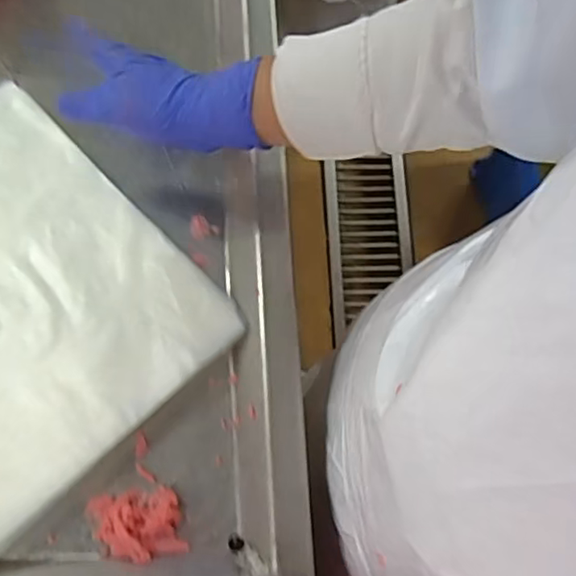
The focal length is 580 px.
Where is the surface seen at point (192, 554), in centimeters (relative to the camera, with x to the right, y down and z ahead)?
(-7.0, 19.5, 39.6)

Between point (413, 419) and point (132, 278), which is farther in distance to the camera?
point (132, 278)

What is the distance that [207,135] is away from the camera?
15.89 inches

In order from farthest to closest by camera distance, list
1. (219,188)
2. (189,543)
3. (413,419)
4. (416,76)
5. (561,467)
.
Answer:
(219,188)
(189,543)
(416,76)
(413,419)
(561,467)

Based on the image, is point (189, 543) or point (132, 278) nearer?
point (189, 543)

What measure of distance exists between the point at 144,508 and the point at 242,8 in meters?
0.45

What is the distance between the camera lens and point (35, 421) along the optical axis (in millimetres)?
406

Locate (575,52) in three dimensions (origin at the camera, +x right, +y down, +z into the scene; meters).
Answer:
(0.120, -0.097, 0.278)

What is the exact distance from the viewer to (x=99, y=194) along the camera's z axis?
467 mm

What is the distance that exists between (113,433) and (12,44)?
36.8 centimetres

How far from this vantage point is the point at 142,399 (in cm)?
41.5

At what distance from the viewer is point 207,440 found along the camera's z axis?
0.43m

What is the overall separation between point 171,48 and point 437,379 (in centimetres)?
44.0

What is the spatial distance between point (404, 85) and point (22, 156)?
0.31 metres

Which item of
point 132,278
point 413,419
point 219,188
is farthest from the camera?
point 219,188

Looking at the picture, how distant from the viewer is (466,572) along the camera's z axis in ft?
0.72

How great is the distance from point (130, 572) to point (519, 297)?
32.8cm

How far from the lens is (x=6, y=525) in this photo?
377 mm

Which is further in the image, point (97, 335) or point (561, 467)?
point (97, 335)

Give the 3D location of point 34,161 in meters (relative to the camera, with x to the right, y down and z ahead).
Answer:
(-0.211, -0.102, 0.474)

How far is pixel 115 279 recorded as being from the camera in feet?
1.46

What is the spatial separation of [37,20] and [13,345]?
30.7 centimetres

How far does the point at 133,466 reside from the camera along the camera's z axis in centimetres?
41.9
